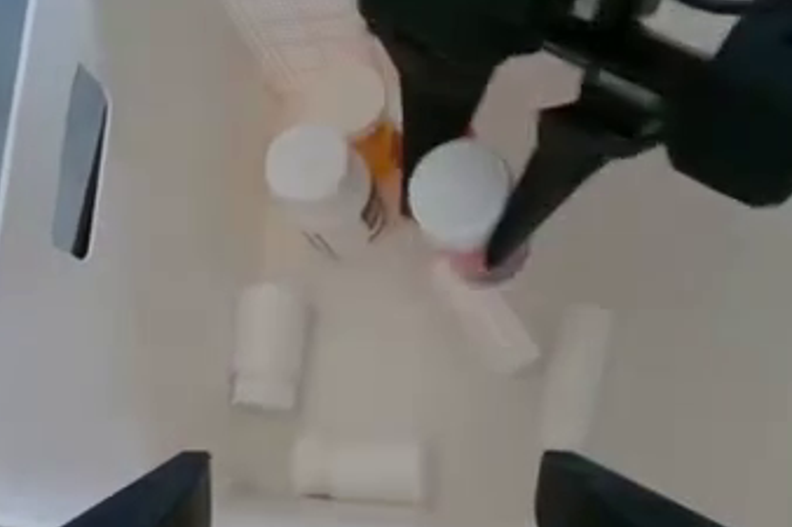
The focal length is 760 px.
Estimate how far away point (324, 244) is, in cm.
43.5
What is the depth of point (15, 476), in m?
0.278
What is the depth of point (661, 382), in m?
0.395
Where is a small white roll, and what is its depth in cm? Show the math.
Position in the image: (270, 305)
Opposite edges: (263, 409), (275, 285)
Size in pixels = √((275 - 263)² + (409 - 285)²) = 125 px
Physical size ≈ 7.1 cm
Depth = focal length · physical size / size in pixels = 760 · 7.1 / 125 = 43.2 cm
